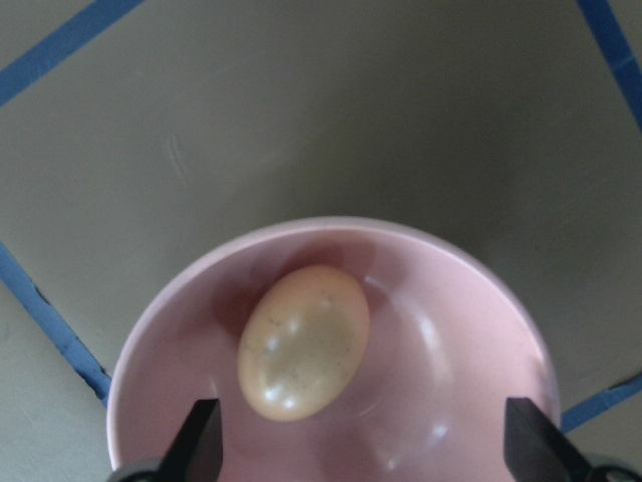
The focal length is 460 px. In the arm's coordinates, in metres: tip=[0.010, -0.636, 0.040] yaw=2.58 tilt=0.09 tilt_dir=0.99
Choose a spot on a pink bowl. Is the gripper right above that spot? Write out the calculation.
Pink bowl: at (455, 346)
Spot straight below the gripper: (354, 373)
Error right in the picture ≈ 0.037 m
Error up in the picture ≈ 0.017 m
Picture right, in the arm's axes = (cos(yaw), sin(yaw)) = (cos(2.58), sin(2.58)) = (-0.846, 0.533)
Picture up, in the arm's axes = (-sin(yaw), cos(yaw)) = (-0.533, -0.846)
Move = error right × picture right + error up × picture up = 0.037 × (-0.846, 0.533) + 0.017 × (-0.533, -0.846) = (-0.040, 0.005) m
New position = tip + move = (0.010, -0.636) + (-0.040, 0.005) = (-0.030, -0.631) m
Length of the move = √((-0.040)² + 0.005²) = 0.040 m
Lined up (within 0.02 m)? 0.040 ≥ 0.02, so no
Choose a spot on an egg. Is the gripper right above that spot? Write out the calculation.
Egg: at (304, 338)
Spot straight below the gripper: (354, 373)
Error right in the picture ≈ -0.018 m
Error up in the picture ≈ 0.025 m
Picture right, in the arm's axes = (cos(yaw), sin(yaw)) = (cos(2.58), sin(2.58)) = (-0.846, 0.533)
Picture up, in the arm's axes = (-sin(yaw), cos(yaw)) = (-0.533, -0.846)
Move = error right × picture right + error up × picture up = -0.018 × (-0.846, 0.533) + 0.025 × (-0.533, -0.846) = (0.002, -0.031) m
New position = tip + move = (0.010, -0.636) + (0.002, -0.031) = (0.012, -0.667) m
Length of the move = √(0.002² + (-0.031)²) = 0.031 m
Lined up (within 0.02 m)? 0.031 ≥ 0.02, so no
